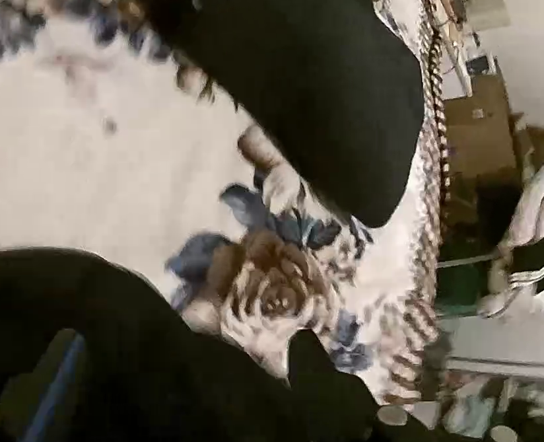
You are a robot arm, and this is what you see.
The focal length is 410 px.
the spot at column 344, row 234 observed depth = 43.7 centimetres
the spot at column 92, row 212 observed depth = 22.1 centimetres
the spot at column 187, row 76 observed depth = 28.0 centimetres
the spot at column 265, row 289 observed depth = 32.9 centimetres
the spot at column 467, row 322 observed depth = 238.7 centimetres
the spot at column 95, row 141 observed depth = 22.4 centimetres
